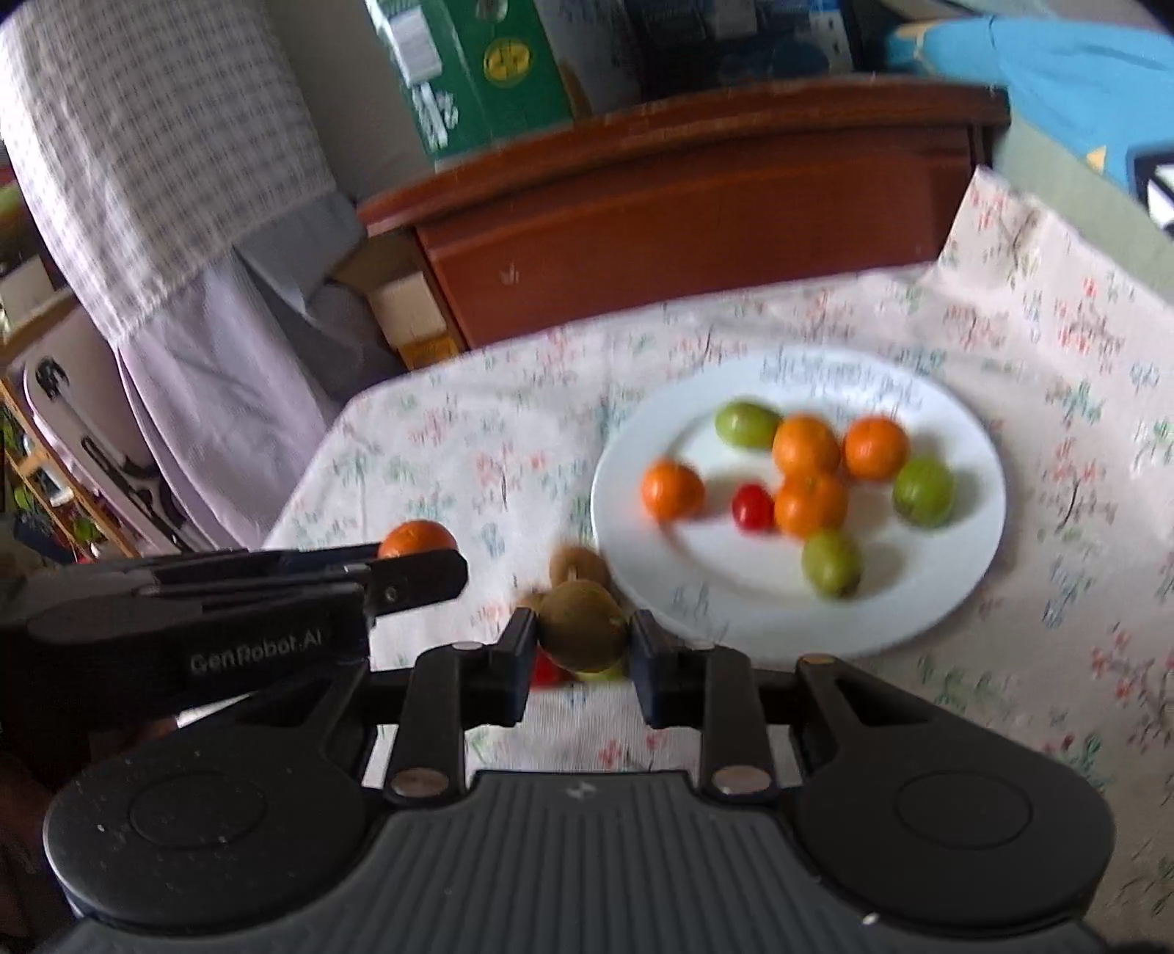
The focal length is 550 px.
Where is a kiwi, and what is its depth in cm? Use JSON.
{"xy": [580, 621], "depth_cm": 13.5}
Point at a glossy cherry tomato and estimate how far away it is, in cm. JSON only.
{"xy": [752, 505], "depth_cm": 23.0}
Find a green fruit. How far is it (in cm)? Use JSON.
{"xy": [923, 488], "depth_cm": 19.3}
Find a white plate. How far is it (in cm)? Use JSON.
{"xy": [715, 584], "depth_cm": 21.8}
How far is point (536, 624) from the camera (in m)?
0.136
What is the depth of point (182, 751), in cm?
5.1
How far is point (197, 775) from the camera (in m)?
0.048
